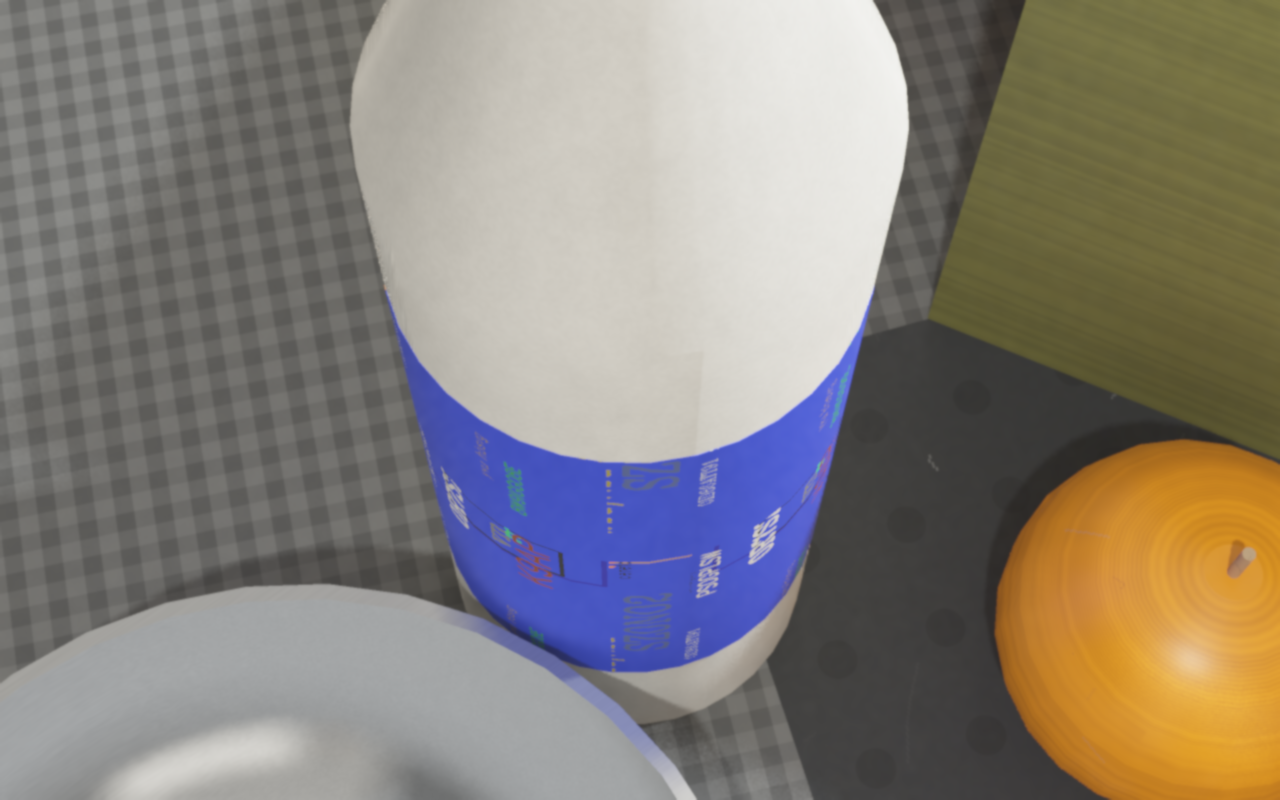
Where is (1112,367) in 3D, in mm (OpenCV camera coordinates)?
(106, -7, 449)

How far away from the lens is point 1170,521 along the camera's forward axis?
0.375m

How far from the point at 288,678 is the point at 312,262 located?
0.115 metres

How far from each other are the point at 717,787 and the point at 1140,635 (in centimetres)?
10.1

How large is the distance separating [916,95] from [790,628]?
0.463ft

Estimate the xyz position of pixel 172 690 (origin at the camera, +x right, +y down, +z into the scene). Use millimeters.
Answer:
(-92, 57, 395)

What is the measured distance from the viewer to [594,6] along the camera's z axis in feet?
0.727

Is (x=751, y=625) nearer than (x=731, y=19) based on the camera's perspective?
No

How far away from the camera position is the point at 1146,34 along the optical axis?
0.344 meters

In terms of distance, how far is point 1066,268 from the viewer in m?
0.421

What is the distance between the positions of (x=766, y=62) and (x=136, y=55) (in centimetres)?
30.0

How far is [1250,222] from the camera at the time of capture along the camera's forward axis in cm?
37.9

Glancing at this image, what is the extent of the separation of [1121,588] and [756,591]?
0.068 meters

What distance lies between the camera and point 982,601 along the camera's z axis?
0.439 m

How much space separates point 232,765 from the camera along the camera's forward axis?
0.406 meters

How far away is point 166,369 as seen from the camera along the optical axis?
1.511ft

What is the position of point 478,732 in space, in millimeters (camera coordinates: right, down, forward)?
(-32, 66, 398)

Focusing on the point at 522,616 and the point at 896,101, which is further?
the point at 522,616

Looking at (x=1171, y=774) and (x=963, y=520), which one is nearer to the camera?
(x=1171, y=774)

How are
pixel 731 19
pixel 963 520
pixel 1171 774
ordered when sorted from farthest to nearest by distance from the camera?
pixel 963 520
pixel 1171 774
pixel 731 19

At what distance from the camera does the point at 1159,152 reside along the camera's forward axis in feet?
1.220

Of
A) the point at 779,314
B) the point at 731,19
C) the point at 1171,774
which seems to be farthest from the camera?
the point at 1171,774

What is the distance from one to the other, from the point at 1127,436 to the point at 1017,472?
2.7 cm
